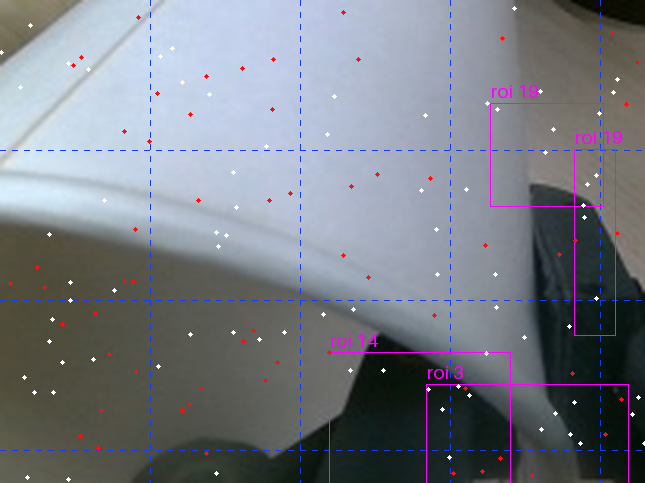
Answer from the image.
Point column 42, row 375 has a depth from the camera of 12.7 centimeters.
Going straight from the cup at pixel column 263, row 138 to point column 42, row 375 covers 7.9 centimeters.
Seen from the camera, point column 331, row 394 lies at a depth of 14.3 centimeters.
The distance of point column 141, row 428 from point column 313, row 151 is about 8.7 centimeters.
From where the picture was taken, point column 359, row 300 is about 6.1 centimeters away.
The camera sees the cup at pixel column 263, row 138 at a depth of 6.7 centimeters.
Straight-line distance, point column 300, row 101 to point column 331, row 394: 8.5 centimeters.
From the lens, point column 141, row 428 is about 13.6 centimeters away.
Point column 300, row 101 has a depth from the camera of 7.2 centimeters.
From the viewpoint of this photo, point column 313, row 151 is 6.8 centimeters away.
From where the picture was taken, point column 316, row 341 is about 14.9 centimeters away.
